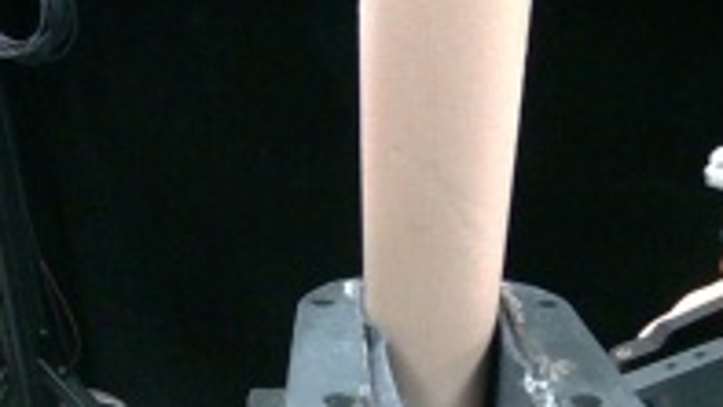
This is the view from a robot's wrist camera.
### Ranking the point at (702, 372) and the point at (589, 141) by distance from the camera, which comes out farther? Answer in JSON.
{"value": "point at (589, 141)"}

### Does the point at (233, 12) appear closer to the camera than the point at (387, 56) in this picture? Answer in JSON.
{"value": false}

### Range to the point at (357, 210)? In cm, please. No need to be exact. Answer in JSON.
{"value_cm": 121}

